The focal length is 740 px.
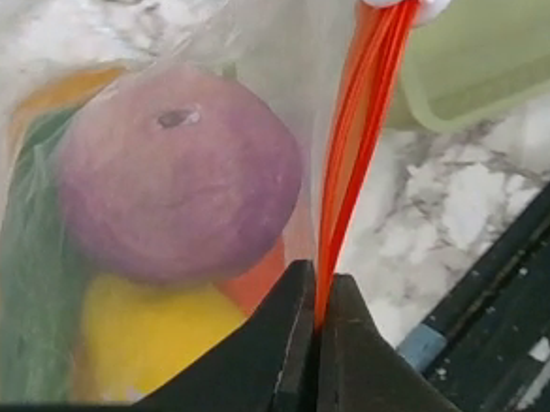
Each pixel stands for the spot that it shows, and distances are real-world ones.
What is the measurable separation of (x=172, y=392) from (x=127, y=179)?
14.6 centimetres

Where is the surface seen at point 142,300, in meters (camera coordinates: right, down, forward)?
(-0.041, 0.029, 0.235)

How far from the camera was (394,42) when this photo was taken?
0.383 feet

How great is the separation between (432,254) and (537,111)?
0.13 metres

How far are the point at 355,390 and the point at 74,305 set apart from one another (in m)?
0.18

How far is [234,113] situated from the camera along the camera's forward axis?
222mm

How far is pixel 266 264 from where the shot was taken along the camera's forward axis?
0.22m

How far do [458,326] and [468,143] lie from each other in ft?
0.37

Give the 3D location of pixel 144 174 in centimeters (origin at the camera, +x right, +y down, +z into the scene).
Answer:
(-3.8, -1.0, 22.3)

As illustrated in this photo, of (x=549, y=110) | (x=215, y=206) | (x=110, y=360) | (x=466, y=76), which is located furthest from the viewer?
(x=549, y=110)

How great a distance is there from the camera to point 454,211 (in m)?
0.44

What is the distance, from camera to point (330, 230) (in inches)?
4.90

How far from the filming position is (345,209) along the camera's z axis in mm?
123

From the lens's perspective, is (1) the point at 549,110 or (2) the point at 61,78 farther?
(1) the point at 549,110

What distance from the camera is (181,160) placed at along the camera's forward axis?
219 mm

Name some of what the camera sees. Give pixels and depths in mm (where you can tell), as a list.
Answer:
- zipper (373, 96): 120 mm
- zip-top bag (260, 49)

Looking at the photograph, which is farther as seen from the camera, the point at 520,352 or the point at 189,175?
the point at 520,352

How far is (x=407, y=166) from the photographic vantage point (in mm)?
428
